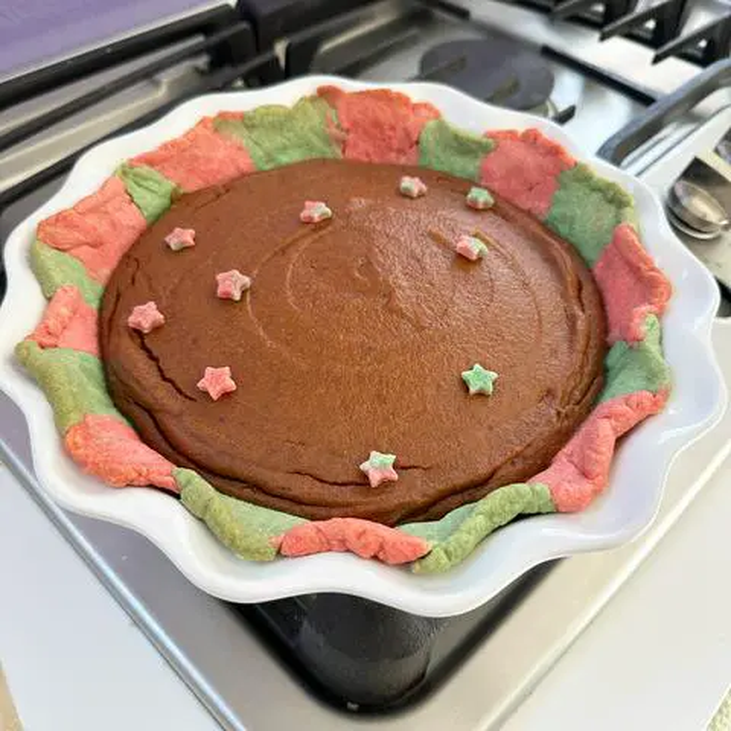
Q1. how long the burner at pixel (491, 72) in real life
Round it.
A1. 0.09 m

Q2. Which one's further back, the burner at pixel (491, 72) or the pink crust piece at pixel (352, 541)?
A2. the burner

Q3. In the real world, how long is the pink crust piece at pixel (352, 541)? Round it.
A3. 0.06 m

